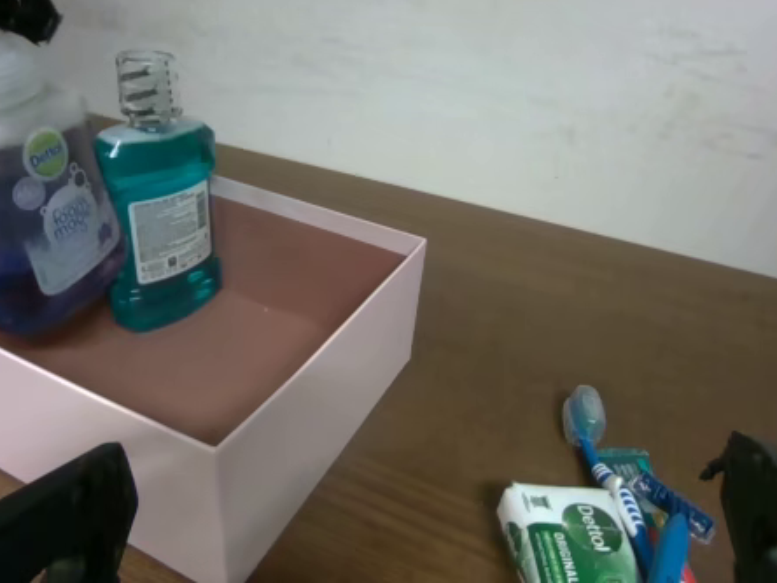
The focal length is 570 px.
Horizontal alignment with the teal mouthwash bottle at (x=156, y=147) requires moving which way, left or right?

Left

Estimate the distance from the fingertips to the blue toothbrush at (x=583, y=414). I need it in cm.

26.1 centimetres

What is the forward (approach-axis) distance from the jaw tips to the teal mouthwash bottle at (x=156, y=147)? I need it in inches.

9.9 inches

